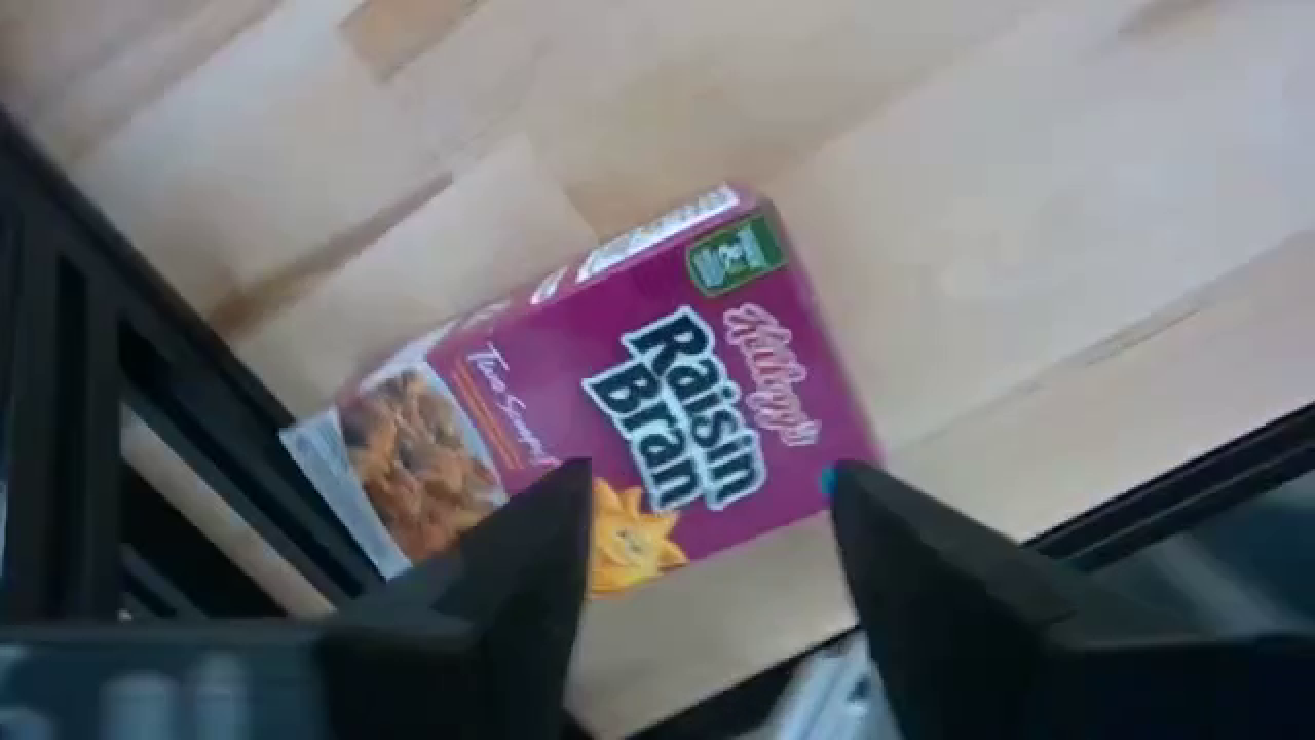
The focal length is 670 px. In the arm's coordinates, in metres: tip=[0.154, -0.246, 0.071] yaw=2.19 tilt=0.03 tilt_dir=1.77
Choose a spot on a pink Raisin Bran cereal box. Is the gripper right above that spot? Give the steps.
Pink Raisin Bran cereal box: pixel (596, 420)
Spot straight below the gripper: (701, 390)
Gap right in the image: about -0.025 m
Gap up in the image: about -0.007 m
Image right, in the arm's axes = (cos(yaw), sin(yaw)) = (cos(2.19), sin(2.19)) = (-0.580, 0.814)
Image up, in the arm's axes = (-sin(yaw), cos(yaw)) = (-0.814, -0.580)
Move = gap right * image right + gap up * image up = -0.025 * (-0.580, 0.814) + (-0.007) * (-0.814, -0.580) = (0.020, -0.016) m
New position = tip + move = (0.154, -0.246) + (0.020, -0.016) = (0.174, -0.262) m
Length of the move = sqrt(0.020^2 + (-0.016)^2) = 0.026 m
Lined up (within 0.02 m)? 0.026 >= 0.02, so no
